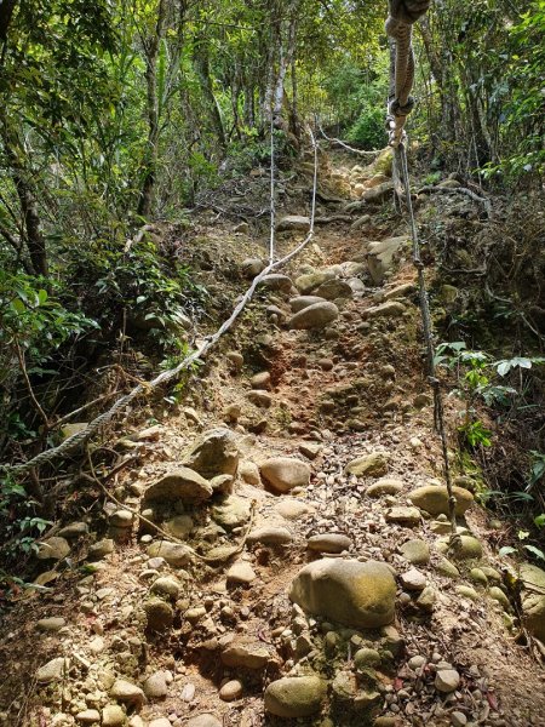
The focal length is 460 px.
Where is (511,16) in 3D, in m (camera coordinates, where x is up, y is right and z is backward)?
(2.97, 2.05, -3.96)

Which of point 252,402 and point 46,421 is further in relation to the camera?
point 252,402

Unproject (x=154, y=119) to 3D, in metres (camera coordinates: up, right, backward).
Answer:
(1.94, -0.94, -3.68)

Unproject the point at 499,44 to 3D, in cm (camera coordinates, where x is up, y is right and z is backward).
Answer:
(277, 197, -402)

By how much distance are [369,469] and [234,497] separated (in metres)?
0.67

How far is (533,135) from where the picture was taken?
3.33 m

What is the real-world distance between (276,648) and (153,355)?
1.74 meters

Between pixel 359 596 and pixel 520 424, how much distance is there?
1515 mm

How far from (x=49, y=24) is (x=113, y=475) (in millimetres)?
2446

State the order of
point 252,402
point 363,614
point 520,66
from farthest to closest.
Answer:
point 520,66 → point 252,402 → point 363,614

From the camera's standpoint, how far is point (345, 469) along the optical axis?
7.66 ft

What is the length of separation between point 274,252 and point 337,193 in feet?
7.69

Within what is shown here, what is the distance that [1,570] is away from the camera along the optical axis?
1754 millimetres

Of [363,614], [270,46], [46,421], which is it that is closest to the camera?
[363,614]

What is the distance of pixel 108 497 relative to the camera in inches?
80.5

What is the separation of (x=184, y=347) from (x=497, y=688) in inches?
82.3

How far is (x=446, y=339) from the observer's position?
3.02m

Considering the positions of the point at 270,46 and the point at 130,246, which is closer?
the point at 130,246

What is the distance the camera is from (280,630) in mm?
1553

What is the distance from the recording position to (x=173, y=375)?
2.53 meters

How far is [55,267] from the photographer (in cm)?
299

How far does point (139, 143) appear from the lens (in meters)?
3.91

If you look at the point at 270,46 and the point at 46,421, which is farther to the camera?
the point at 270,46
